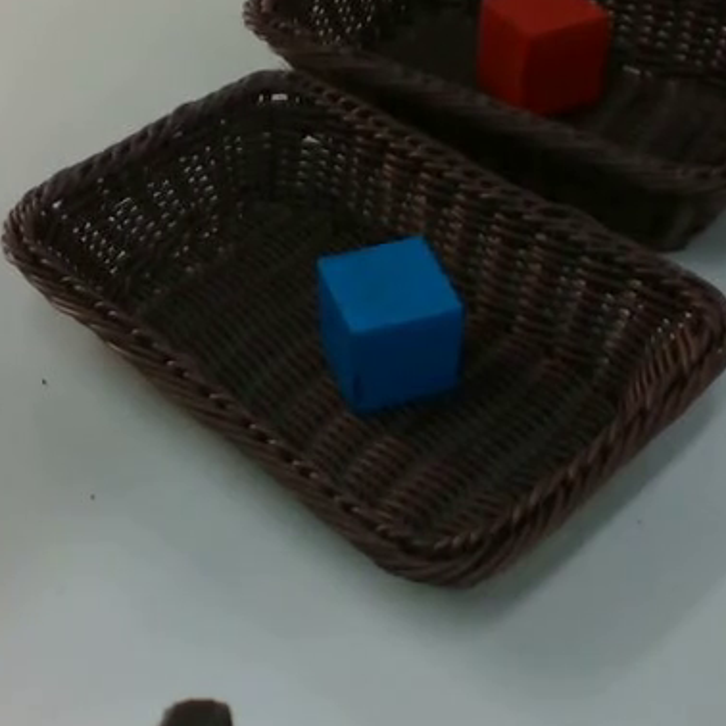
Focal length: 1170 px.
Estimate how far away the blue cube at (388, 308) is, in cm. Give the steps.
Physical span: about 6.9 cm
Edges: (375, 246), (409, 402)
Span in pixels = sqrt((409 - 375)^2 + (402 - 246)^2) = 160 px
Distance from the camera = focal length * physical span / span in pixels = 1170 * 6.9 / 160 = 50.5 cm
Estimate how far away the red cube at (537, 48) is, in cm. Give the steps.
Physical span: about 6.9 cm
Edges: (477, 48), (607, 48)
Span in pixels = 607 - 477 = 130 px
Distance from the camera = focal length * physical span / span in pixels = 1170 * 6.9 / 130 = 62.1 cm
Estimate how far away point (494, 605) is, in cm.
46.1
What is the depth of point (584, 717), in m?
0.427
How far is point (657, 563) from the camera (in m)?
0.470
